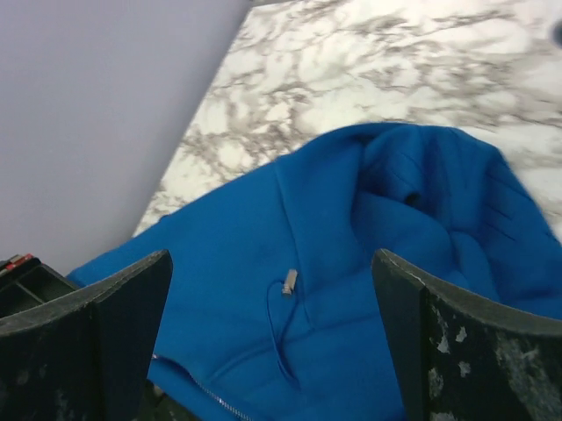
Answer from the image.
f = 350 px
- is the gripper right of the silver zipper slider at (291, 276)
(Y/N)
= N
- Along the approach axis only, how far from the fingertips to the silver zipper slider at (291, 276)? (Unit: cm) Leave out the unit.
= 4.9
